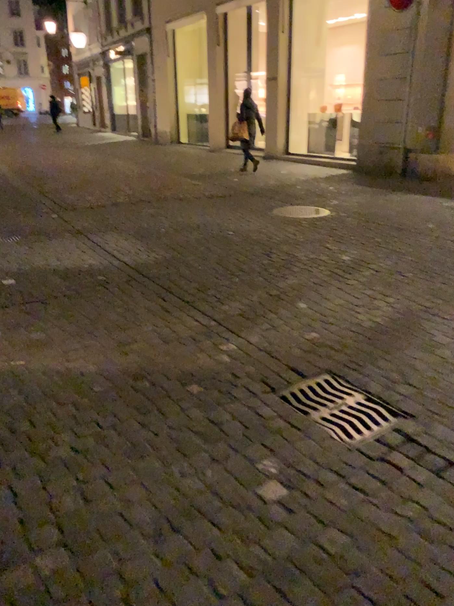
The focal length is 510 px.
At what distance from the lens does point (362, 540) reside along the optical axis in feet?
5.33

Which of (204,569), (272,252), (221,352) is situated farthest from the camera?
(272,252)

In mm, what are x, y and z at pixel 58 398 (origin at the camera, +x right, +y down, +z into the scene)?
(-782, 443, 2389)

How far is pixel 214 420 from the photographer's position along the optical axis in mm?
2240

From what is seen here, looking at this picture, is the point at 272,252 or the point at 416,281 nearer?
the point at 416,281

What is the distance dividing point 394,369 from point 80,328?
1827 millimetres

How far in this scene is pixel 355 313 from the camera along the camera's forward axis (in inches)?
131

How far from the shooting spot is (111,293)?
12.1ft

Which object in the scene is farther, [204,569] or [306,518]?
[306,518]

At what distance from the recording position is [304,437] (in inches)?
84.6

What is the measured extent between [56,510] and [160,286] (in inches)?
88.5

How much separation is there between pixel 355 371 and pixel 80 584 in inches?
66.0

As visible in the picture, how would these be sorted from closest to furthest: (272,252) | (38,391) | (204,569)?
(204,569) → (38,391) → (272,252)

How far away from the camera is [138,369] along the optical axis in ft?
8.72

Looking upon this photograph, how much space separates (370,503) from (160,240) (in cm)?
363

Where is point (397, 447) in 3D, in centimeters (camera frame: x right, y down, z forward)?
(68, 58, 207)

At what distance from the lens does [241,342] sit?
2981 mm

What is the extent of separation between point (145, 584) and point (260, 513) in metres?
0.45

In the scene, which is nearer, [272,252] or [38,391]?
[38,391]

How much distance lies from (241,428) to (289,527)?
0.58 metres

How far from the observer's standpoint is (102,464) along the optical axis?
195 cm

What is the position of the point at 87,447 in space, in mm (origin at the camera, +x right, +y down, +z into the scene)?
(-553, 573, 2048)

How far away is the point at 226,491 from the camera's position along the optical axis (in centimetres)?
183
